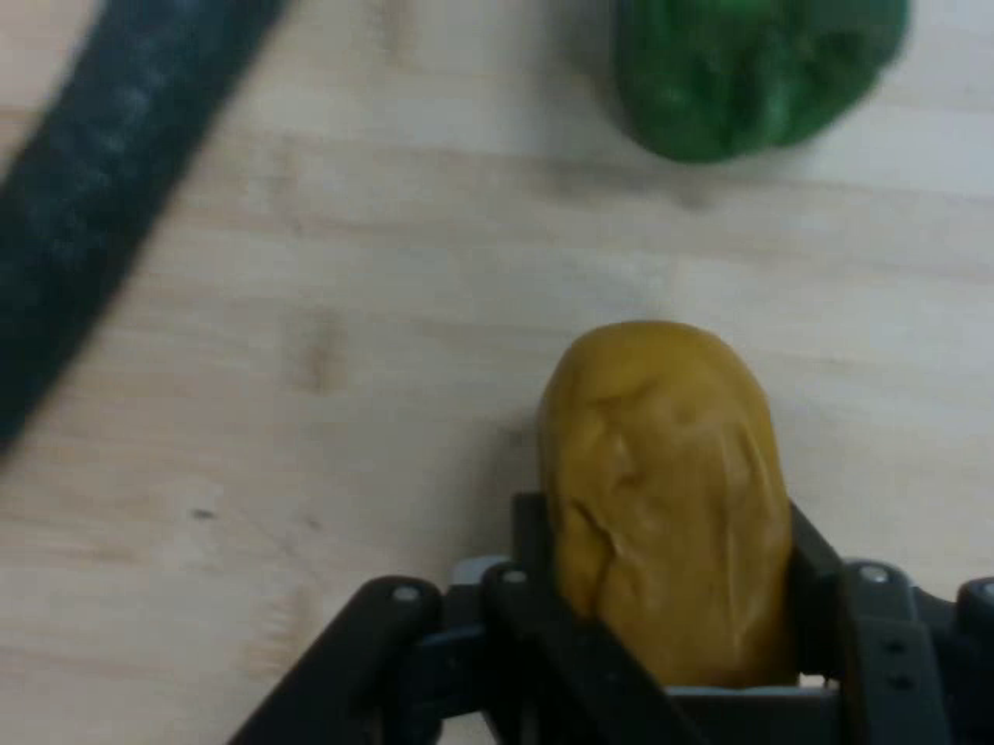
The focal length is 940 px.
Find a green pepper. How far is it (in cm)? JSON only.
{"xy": [722, 78], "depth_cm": 21.3}
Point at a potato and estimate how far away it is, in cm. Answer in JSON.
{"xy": [660, 464], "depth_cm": 15.1}
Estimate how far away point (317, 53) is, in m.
0.255
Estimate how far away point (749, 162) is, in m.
0.246
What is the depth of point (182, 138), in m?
0.237
